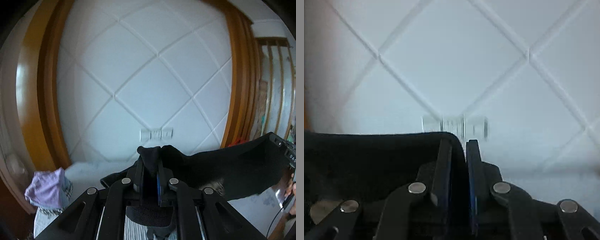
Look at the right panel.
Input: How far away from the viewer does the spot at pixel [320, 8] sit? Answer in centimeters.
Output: 76.3 cm, roughly.
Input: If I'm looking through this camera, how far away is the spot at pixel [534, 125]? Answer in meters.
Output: Its depth is about 0.847 m.
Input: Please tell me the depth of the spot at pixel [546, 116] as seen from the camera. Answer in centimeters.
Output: About 83.0 cm from the camera.
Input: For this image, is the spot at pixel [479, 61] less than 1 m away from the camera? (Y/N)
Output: Y
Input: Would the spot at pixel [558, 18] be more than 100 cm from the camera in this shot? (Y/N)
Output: N
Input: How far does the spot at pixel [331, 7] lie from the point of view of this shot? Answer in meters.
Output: Around 0.758 m.
